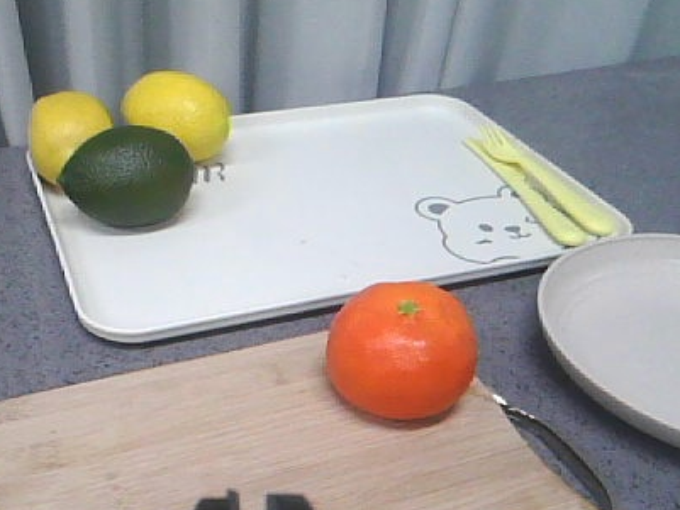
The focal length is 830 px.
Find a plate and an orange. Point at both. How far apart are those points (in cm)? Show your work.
Plate: pixel (668, 326), depth ~ 49.0 cm
Orange: pixel (402, 353), depth ~ 37.4 cm
Offset across the image ~ 17.6 cm
Depth offset = 49.0 - 37.4 = 11.6 cm
Straight-line distance = sqrt(offset across the image**2 + depth offset**2) = sqrt(17.6**2 + 11.6**2) = 21.1 cm
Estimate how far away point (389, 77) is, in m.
0.750
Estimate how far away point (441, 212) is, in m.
0.585
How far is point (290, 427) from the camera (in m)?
0.398
